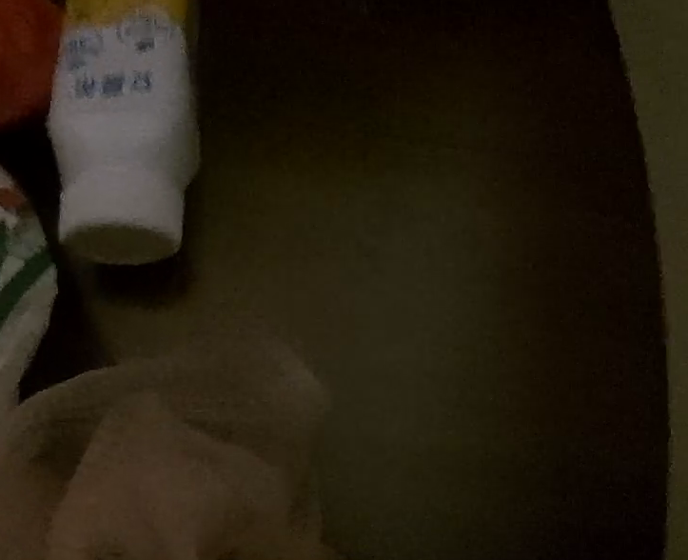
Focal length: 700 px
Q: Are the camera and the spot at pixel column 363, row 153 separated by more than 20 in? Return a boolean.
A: false
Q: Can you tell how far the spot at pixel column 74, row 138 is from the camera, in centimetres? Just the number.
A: 19.1
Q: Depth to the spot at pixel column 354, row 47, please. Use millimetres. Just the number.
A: 245
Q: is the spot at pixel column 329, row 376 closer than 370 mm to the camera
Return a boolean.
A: true
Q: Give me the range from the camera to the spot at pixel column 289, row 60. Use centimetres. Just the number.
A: 24.0
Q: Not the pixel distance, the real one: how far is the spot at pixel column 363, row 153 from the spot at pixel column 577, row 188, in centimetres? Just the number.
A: 7.7
